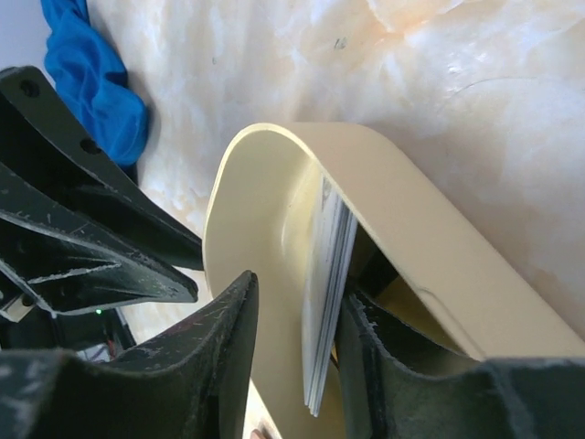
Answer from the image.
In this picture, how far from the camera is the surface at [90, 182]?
~18.3 centimeters
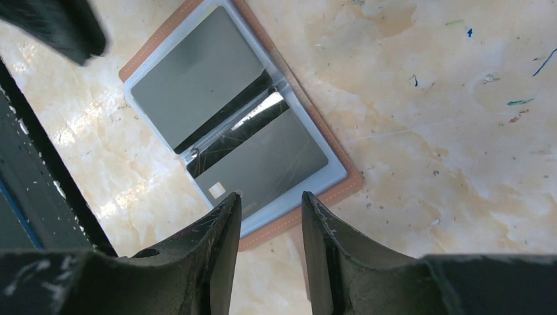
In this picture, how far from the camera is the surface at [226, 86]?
~17.4 centimeters
